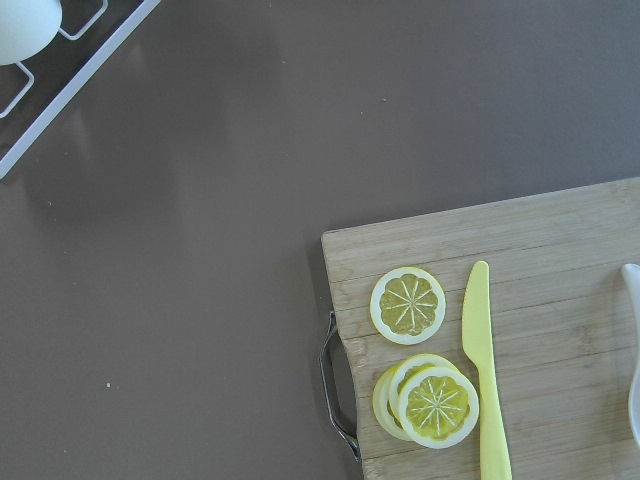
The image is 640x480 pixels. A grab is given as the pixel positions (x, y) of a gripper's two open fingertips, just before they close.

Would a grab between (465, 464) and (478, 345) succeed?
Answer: No

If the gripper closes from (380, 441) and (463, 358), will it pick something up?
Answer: Yes

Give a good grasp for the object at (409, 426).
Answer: [[424, 341], [426, 453]]

